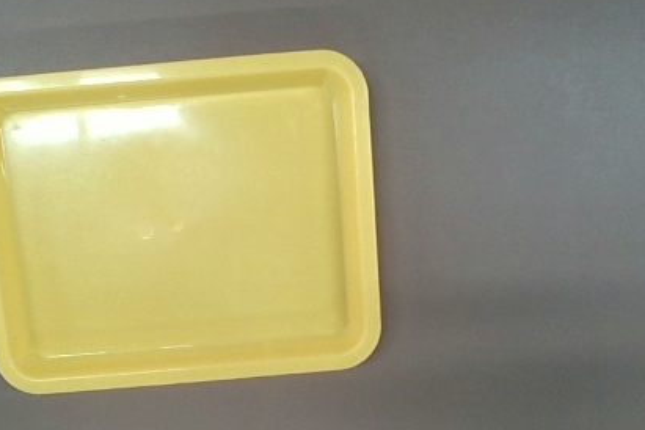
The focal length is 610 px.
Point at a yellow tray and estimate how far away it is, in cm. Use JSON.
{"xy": [176, 231], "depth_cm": 53.0}
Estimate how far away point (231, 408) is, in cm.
55.6
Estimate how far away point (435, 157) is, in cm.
52.1
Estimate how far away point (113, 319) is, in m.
0.543
